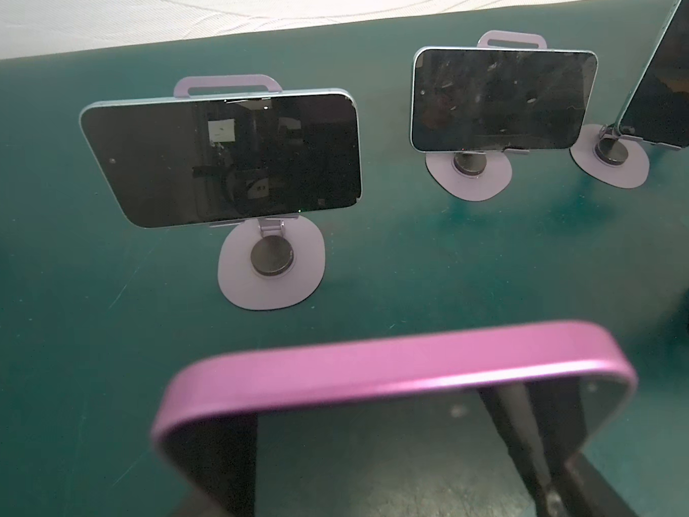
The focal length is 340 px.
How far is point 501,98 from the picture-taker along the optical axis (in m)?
0.247

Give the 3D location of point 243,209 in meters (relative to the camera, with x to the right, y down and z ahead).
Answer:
(-0.062, -0.030, 0.230)

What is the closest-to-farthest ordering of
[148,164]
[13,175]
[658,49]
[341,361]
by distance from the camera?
[341,361], [148,164], [658,49], [13,175]

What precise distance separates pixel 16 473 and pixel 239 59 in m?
0.391

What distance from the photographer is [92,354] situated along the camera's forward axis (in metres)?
0.263

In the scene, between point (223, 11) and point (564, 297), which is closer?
point (564, 297)

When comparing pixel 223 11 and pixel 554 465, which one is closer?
pixel 554 465

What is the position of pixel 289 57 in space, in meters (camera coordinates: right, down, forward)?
(-0.063, -0.228, 0.418)

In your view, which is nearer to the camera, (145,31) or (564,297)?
(564,297)

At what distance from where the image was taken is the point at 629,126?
10.55 inches

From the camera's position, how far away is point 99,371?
25.7 centimetres

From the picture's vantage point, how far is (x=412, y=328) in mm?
256

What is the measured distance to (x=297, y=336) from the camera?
260 millimetres

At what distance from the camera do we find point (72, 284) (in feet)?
0.949

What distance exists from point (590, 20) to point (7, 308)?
2.396 feet

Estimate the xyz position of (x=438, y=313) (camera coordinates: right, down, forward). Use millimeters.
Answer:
(75, 40, 261)

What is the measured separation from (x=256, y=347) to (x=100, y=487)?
0.107 m

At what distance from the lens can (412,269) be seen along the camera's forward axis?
0.916 ft

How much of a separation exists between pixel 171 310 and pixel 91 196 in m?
0.136

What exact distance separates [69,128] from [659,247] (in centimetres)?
57.1

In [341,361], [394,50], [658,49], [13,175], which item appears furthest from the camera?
[394,50]

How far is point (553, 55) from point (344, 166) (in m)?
0.180

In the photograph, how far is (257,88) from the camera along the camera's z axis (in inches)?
8.00
